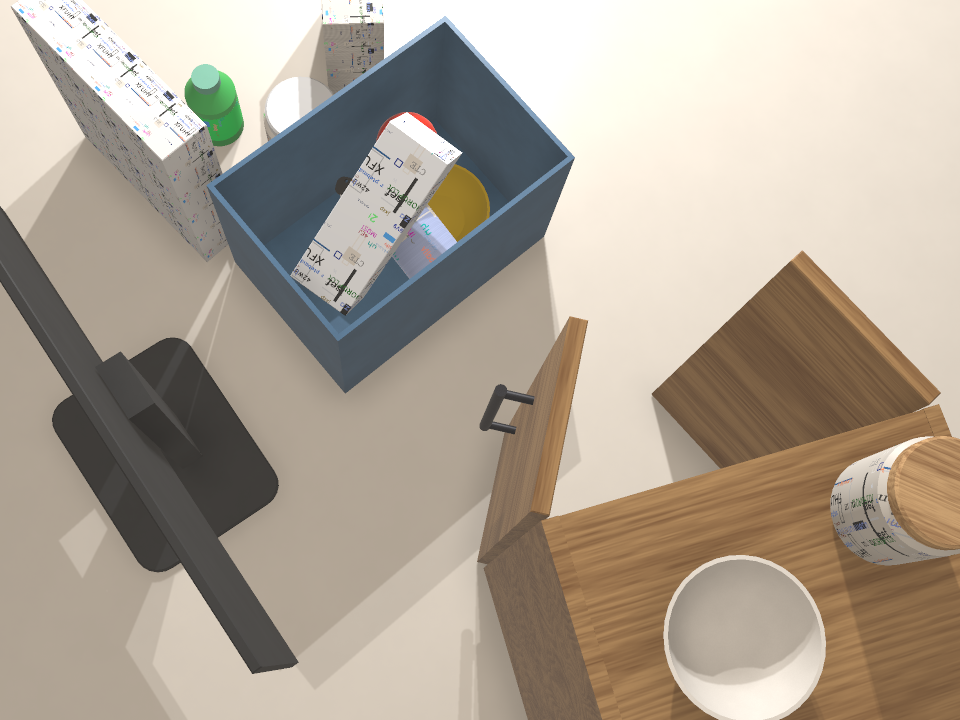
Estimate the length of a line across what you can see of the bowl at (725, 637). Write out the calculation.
True size ≈ 10.7 cm
Edge pixels: (664, 637), (824, 637)
Apparent size = 824 − 664 = 160 px
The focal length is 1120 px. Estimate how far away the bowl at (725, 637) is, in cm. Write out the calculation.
Depth = focal length × true size ÷ apparent size = 1120 × 10.7 ÷ 160 = 74.9 cm
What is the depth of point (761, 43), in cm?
141.7
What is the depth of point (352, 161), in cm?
127.2
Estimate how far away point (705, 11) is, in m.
1.422
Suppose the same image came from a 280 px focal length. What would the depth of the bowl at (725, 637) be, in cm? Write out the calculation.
Depth = focal length × true size ÷ apparent size = 280 × 10.7 ÷ 160 = 18.7 cm
